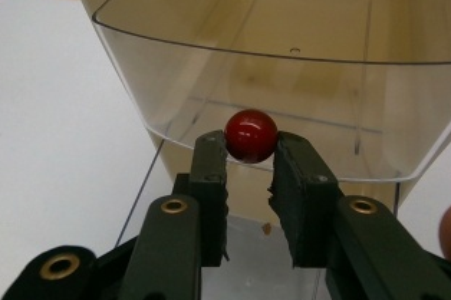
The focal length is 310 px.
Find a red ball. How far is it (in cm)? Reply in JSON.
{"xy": [252, 131], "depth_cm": 10.1}
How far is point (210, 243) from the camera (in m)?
0.078
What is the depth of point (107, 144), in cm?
29.2
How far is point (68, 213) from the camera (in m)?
0.252
